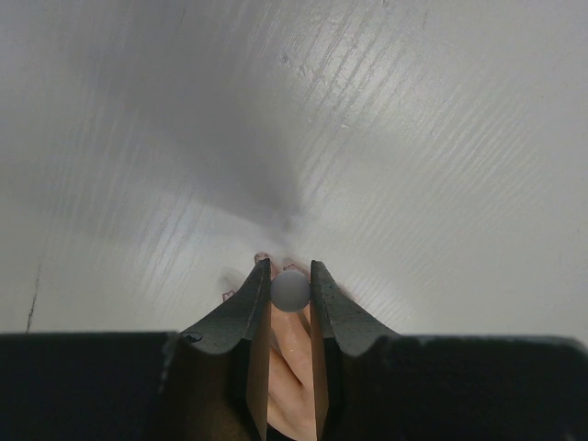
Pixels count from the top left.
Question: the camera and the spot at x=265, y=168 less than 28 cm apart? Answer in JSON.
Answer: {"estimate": true}

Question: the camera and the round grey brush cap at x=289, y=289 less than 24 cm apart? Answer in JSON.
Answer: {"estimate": true}

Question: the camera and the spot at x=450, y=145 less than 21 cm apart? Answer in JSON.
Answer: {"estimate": true}

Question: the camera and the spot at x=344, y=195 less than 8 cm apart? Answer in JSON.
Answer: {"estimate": false}

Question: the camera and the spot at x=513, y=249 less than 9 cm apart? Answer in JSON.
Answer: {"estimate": false}

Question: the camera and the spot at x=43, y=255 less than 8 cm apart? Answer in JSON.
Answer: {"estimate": false}

